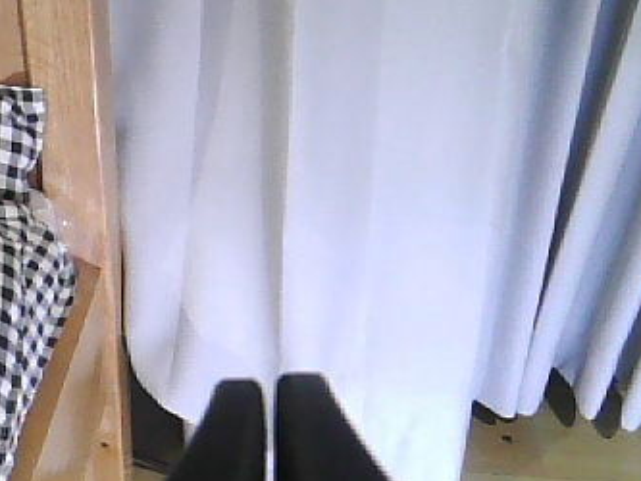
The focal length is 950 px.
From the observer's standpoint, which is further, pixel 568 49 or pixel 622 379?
pixel 622 379

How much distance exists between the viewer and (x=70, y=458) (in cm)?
87.9

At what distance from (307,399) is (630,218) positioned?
3.817 feet

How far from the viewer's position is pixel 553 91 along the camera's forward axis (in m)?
1.053

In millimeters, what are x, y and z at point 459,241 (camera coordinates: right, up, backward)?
(146, -1, -1022)

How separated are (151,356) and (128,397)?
112 mm

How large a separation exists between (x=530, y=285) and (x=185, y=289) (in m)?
0.446

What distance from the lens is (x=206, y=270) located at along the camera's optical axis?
1021mm

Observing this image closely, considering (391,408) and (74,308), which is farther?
(391,408)

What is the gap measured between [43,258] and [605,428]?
0.905m

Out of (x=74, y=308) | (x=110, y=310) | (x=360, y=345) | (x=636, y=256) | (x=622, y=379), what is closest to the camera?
(x=74, y=308)

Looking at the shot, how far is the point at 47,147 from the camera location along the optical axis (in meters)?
0.873

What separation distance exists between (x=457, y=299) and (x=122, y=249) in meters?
0.367

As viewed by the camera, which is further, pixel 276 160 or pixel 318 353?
pixel 318 353

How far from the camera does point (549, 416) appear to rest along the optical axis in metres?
1.413

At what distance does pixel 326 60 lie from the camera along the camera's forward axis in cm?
89.6

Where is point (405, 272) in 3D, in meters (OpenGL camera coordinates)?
(0.091, -0.034, -1.041)

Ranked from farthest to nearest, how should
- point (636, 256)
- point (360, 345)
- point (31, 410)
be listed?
point (636, 256) > point (360, 345) > point (31, 410)

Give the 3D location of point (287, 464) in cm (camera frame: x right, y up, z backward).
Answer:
(-0.3, -2.3, -9.8)

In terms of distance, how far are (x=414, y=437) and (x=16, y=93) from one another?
0.612 meters

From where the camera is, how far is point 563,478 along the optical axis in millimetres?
1327

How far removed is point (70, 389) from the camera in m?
0.857

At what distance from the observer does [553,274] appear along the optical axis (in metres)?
1.212
